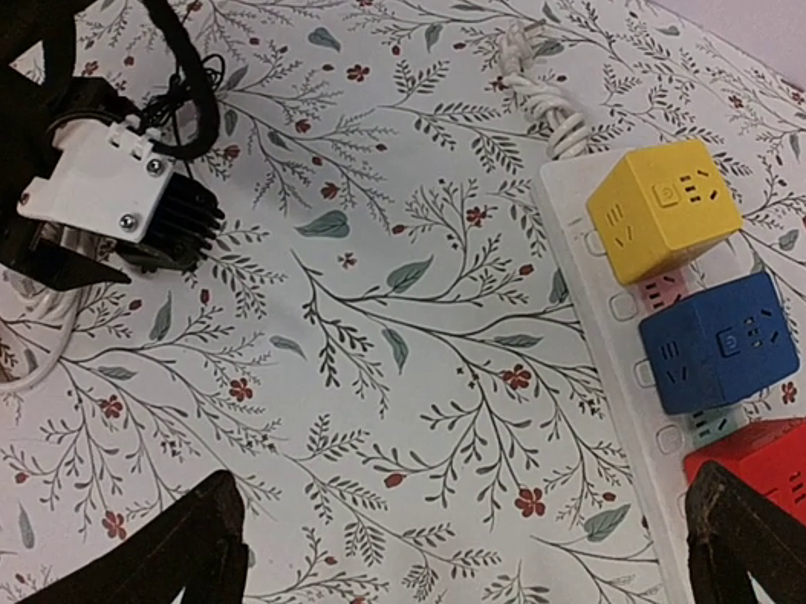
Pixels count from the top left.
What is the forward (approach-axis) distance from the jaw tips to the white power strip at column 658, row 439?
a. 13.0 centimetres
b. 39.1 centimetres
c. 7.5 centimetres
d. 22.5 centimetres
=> a.
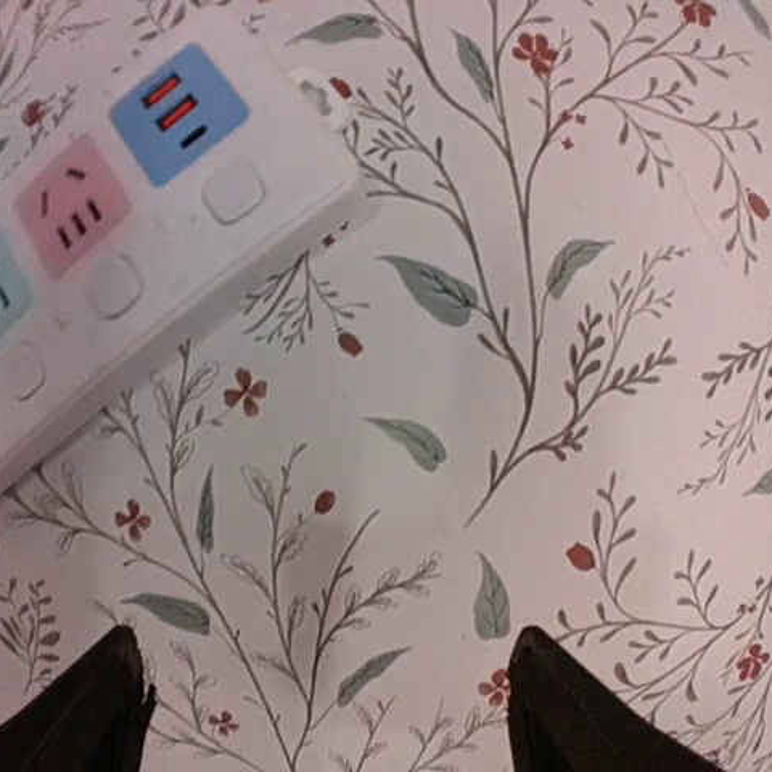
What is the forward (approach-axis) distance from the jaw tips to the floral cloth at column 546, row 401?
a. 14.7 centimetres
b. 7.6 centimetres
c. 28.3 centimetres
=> b.
